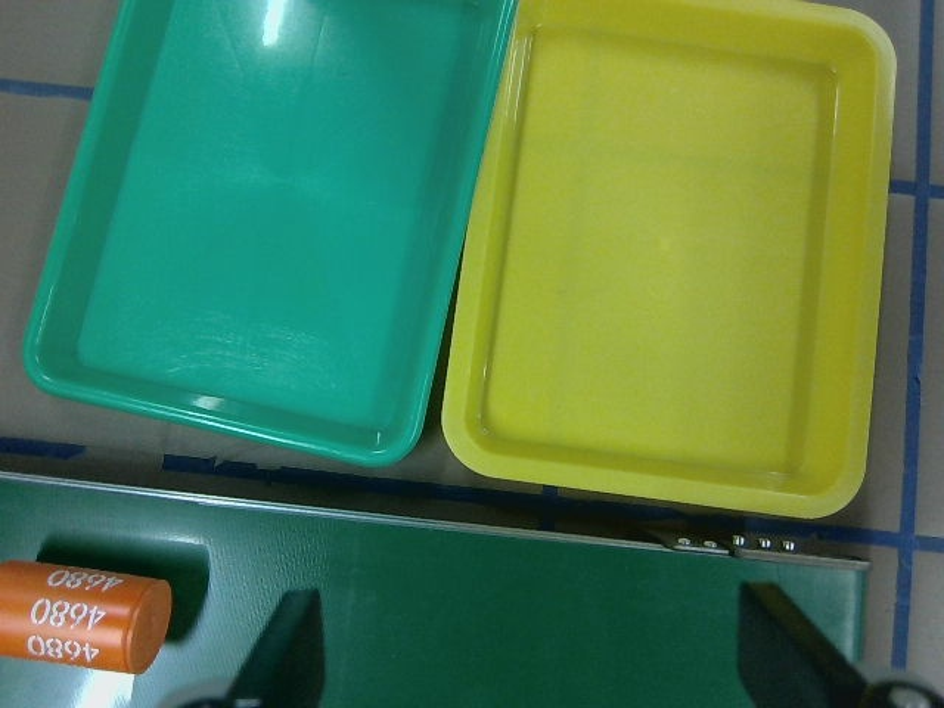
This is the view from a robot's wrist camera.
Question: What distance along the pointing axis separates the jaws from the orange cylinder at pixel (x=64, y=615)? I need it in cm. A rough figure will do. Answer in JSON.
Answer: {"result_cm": 17}

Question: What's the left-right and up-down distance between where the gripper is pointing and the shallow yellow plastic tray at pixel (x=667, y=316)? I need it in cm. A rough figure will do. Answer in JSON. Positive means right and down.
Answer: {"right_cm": 11, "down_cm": -5}

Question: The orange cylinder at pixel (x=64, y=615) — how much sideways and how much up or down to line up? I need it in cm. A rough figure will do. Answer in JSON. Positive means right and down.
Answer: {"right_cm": -22, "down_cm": 9}

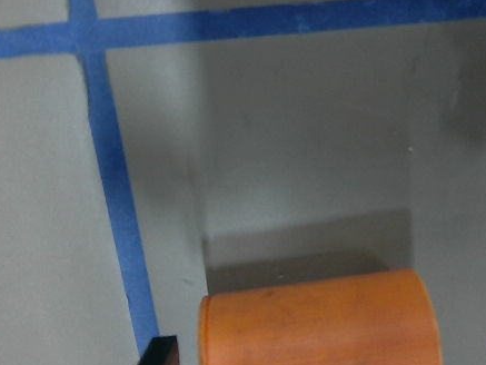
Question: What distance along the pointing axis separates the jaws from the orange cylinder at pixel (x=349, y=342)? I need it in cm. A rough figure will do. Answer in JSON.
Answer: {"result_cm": 1}

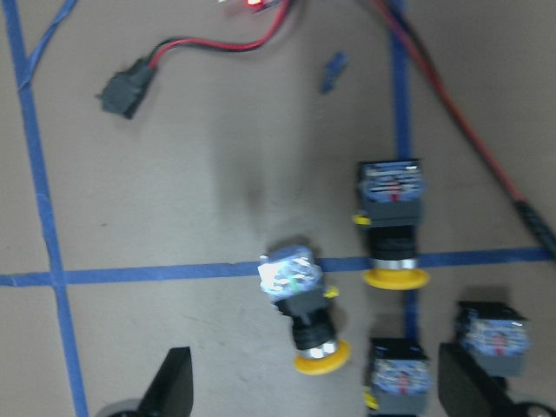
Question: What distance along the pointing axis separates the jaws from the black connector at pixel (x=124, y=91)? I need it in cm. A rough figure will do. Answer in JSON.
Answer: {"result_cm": 10}

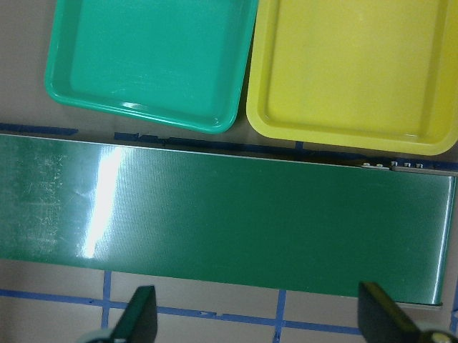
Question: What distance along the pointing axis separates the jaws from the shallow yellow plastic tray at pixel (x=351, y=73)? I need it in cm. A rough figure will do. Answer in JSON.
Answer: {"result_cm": 28}

